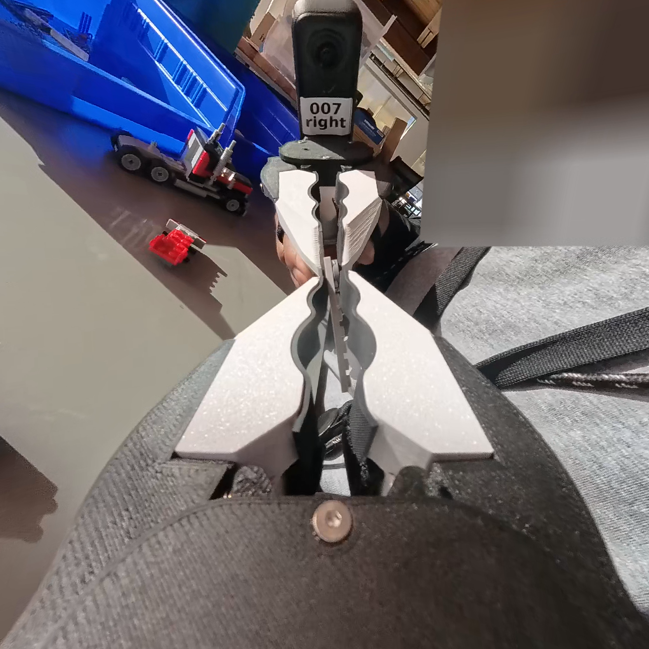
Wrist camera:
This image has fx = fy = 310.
Camera-to-point x=214, y=415 range? (Unit: millimetres) Tell me briefly.
Answer: 74 millimetres, roughly.
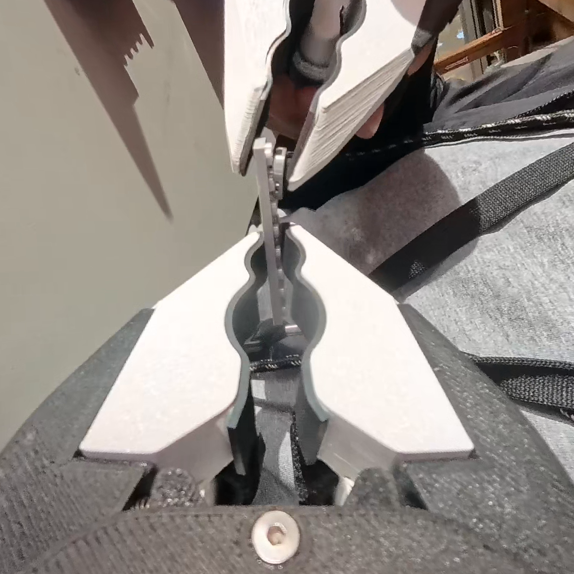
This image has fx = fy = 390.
Camera-to-point x=497, y=162 range? (Unit: millimetres) Tell me briefly.
Answer: 201 millimetres, roughly.
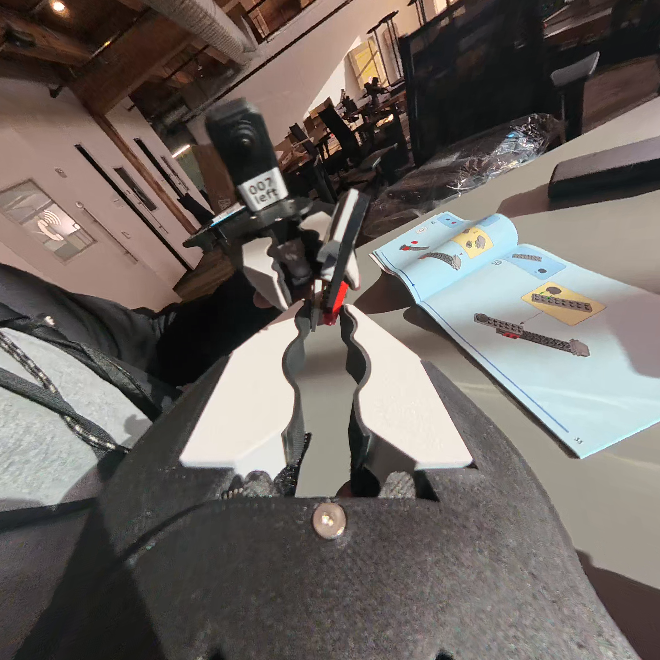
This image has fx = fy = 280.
Camera-to-point x=77, y=237 range? (Unit: millimetres) Tell me briefly.
Answer: 3433 millimetres, roughly.
